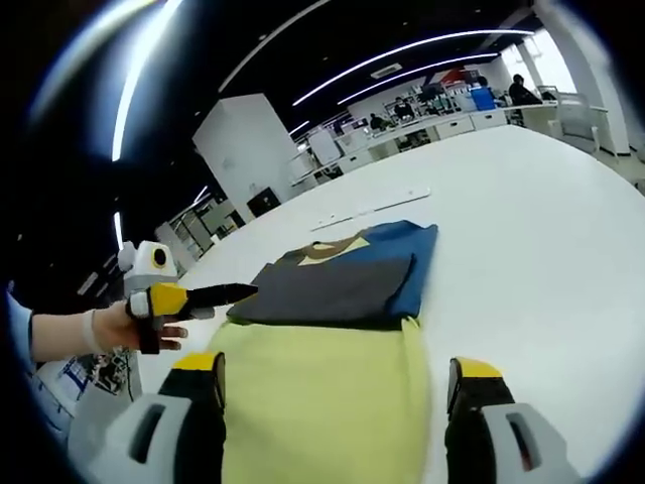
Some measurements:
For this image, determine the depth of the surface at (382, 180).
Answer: 578 mm.
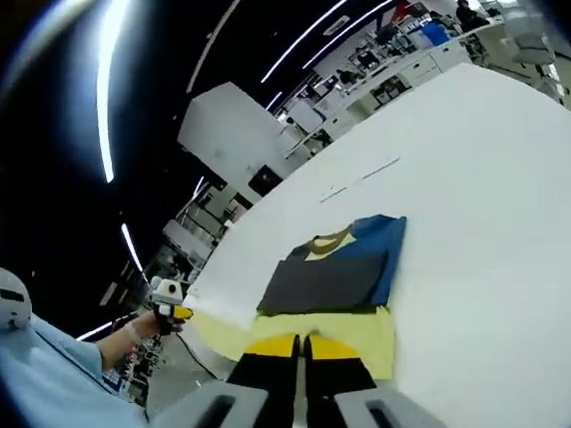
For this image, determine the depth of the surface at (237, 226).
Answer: 1742 mm.
